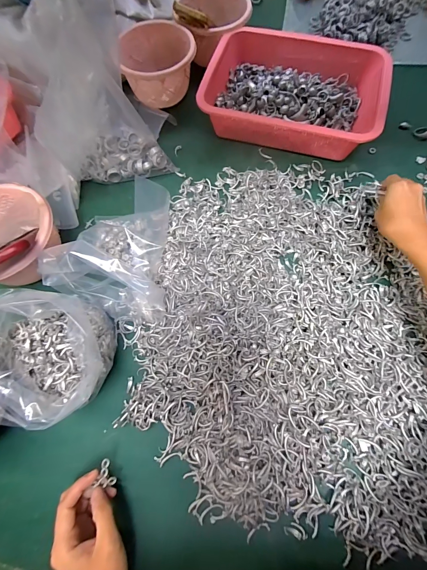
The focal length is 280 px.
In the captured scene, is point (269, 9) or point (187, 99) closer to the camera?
point (187, 99)

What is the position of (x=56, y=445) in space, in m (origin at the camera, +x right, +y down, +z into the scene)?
(-0.204, 0.209, 0.364)

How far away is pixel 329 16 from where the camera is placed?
0.604m

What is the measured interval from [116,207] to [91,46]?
0.277 meters

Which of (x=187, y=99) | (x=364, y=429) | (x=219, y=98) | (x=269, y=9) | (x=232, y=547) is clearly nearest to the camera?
(x=232, y=547)

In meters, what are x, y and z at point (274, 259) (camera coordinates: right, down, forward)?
(0.091, -0.038, 0.420)

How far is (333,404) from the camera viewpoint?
35.6cm

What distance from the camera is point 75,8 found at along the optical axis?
1.461 ft

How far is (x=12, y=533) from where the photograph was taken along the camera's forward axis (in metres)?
0.326

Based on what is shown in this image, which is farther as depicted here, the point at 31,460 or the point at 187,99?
the point at 187,99

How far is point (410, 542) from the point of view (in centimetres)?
30.8

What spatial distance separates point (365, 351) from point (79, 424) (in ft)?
1.285

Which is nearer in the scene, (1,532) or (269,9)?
(1,532)

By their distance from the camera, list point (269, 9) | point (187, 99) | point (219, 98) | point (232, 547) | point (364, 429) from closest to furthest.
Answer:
point (232, 547) < point (364, 429) < point (219, 98) < point (187, 99) < point (269, 9)

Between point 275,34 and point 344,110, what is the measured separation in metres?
0.189

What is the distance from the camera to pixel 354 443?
341mm

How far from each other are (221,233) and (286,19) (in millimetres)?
570

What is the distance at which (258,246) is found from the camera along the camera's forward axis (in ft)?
1.405

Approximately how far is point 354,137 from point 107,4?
1.549 feet

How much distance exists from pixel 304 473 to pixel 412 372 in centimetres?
18.9

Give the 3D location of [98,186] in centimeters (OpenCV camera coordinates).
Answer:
(-20.5, -17.5, 49.8)

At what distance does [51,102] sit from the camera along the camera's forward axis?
0.453 m

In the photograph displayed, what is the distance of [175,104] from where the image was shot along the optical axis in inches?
21.90
